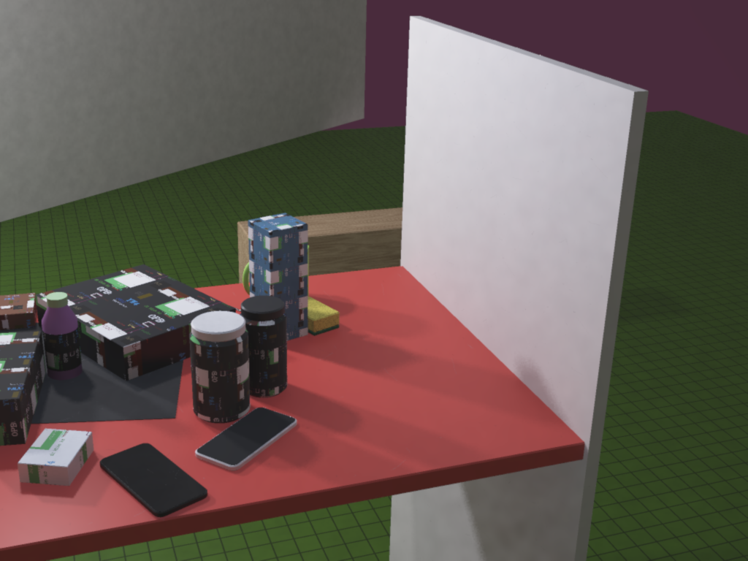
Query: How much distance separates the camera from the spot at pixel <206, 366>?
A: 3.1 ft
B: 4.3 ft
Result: B: 4.3 ft
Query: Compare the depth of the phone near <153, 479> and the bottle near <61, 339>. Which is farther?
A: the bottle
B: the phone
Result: A: the bottle
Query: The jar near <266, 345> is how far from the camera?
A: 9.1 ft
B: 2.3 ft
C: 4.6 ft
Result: C: 4.6 ft
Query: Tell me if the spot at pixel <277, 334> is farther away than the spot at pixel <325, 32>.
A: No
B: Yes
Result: A: No
